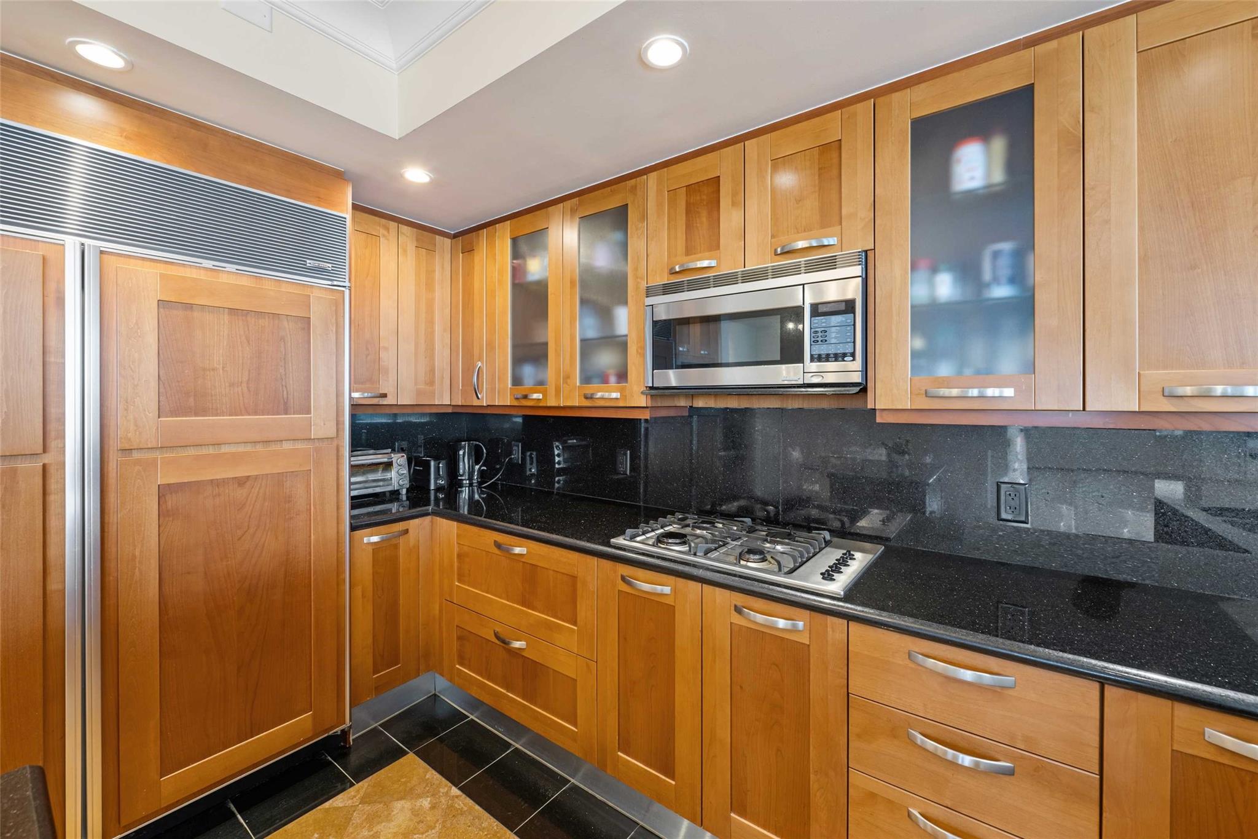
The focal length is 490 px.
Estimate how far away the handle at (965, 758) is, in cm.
104.2
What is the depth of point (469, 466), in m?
2.819
